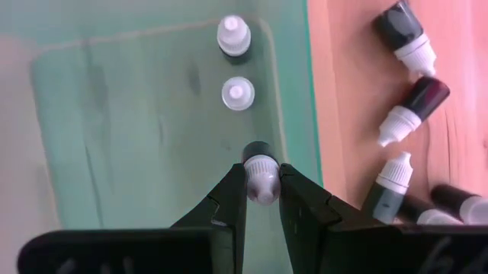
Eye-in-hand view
The translucent green tray at pixel [146, 138] has a depth from the camera of 17.1 centimeters.
To grasp the white dropper cap at pixel [232, 30], the gripper must open about 1.7 centimeters.
The actual distance between the white dropper cap at pixel [232, 30] and the translucent green tray at pixel [146, 138] is close to 9.5 centimeters.
